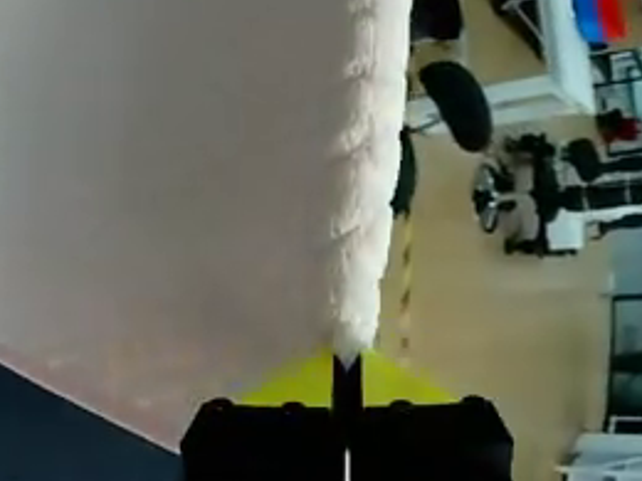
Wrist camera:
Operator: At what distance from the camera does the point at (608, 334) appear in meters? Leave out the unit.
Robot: 3.83
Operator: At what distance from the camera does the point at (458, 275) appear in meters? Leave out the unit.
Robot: 2.16
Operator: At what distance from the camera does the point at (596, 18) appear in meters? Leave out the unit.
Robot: 1.47
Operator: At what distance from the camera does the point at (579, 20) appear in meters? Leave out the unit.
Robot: 1.49
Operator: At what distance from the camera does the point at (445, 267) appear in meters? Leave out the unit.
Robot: 2.09
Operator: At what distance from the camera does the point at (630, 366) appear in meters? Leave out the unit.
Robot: 3.66
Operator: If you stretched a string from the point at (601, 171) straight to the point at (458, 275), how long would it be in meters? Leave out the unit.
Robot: 0.95
